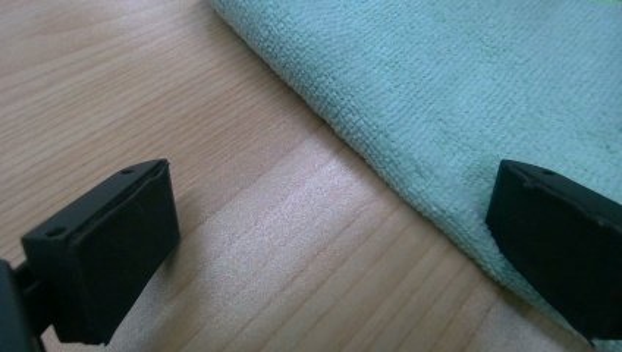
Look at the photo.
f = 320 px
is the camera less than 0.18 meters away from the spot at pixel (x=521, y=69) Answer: Yes.
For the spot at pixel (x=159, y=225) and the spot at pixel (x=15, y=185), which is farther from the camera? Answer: spot at pixel (x=15, y=185)
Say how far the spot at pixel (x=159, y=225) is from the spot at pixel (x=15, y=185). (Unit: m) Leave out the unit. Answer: 0.062
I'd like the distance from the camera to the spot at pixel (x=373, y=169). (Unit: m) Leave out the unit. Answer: 0.104
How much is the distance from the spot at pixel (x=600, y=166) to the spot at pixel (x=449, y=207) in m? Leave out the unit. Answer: 0.052
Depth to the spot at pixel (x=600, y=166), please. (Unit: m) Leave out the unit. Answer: 0.095
